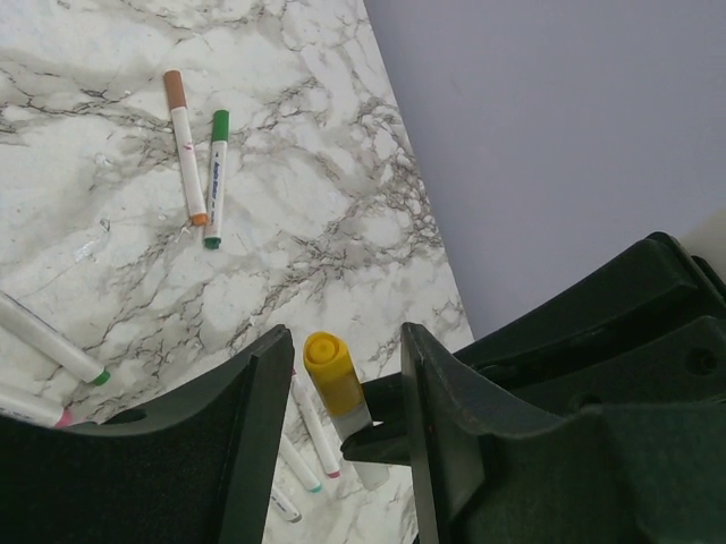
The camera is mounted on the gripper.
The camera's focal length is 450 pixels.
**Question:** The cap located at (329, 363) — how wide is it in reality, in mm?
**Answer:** 12 millimetres.

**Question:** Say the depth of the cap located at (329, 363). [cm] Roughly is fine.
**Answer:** 12 centimetres.

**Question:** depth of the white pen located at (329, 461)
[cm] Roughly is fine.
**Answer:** 41 centimetres.

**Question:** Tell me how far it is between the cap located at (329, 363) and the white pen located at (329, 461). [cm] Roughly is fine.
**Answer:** 32 centimetres.

